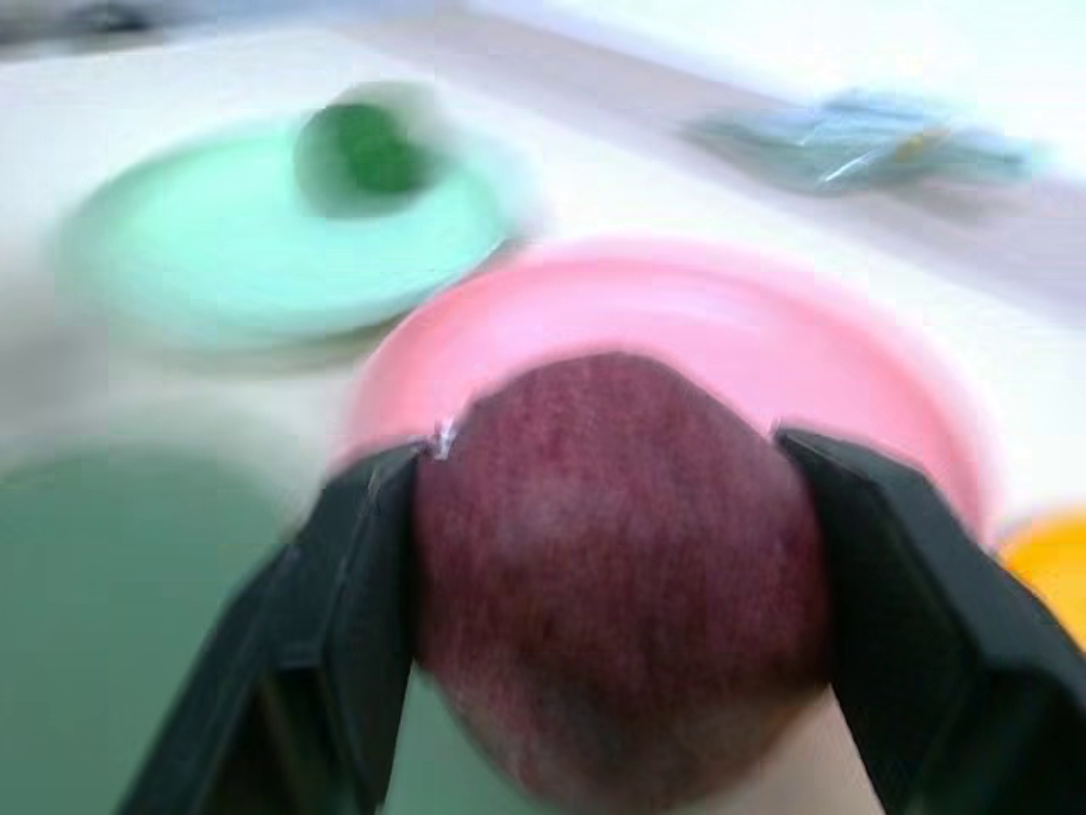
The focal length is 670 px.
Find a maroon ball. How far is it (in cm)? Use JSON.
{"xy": [623, 632], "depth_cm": 6.8}
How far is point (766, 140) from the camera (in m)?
0.431
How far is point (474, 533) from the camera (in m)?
0.074
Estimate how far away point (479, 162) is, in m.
0.374
